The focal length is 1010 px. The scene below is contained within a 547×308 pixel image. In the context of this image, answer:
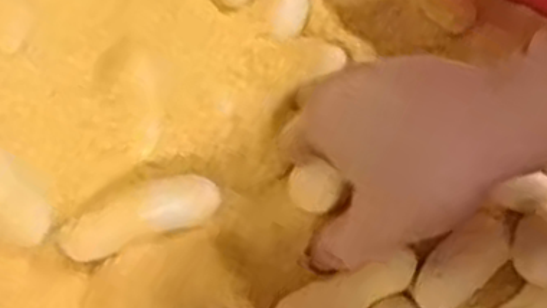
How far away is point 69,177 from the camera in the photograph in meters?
0.490

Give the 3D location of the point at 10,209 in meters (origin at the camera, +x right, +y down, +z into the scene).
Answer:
(-0.120, 0.025, 0.483)

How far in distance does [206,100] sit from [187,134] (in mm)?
21

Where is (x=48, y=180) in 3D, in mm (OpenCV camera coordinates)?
(-104, 12, 486)

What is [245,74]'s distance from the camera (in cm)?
53.1

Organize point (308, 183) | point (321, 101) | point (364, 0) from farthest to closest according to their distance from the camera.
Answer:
point (364, 0) → point (308, 183) → point (321, 101)

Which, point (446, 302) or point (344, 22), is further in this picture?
point (344, 22)

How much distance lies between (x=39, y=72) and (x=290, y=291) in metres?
0.162

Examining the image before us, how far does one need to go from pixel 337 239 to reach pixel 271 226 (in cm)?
5.3

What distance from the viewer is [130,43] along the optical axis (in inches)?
20.31

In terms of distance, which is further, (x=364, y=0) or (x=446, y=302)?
(x=364, y=0)

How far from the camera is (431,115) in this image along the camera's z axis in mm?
426

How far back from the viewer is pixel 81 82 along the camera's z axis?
0.504 meters

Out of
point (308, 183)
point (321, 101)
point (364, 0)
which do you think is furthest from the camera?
point (364, 0)

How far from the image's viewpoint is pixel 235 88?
1.738 feet

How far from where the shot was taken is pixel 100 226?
493mm

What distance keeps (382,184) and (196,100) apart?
12.1 centimetres

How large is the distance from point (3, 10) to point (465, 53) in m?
0.240

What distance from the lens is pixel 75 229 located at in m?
0.491

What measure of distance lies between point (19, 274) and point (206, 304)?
0.089 meters

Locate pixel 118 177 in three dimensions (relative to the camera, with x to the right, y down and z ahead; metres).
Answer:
(-0.073, 0.011, 0.497)

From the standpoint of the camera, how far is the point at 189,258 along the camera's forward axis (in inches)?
19.92

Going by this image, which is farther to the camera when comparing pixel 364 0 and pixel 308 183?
pixel 364 0
